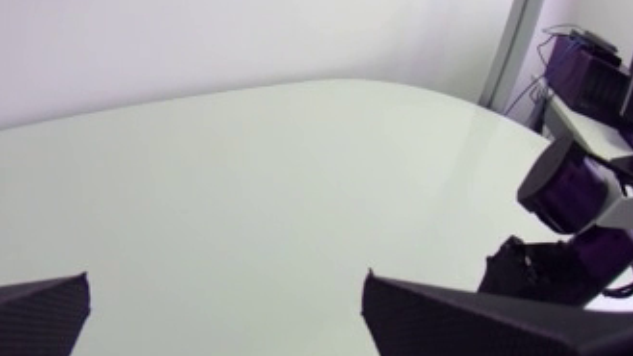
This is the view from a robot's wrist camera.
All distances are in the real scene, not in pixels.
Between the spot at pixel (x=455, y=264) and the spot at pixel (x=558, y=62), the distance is 114 cm.
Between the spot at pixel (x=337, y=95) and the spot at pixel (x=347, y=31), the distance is 16 cm.
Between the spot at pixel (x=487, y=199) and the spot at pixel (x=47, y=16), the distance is 73 cm.
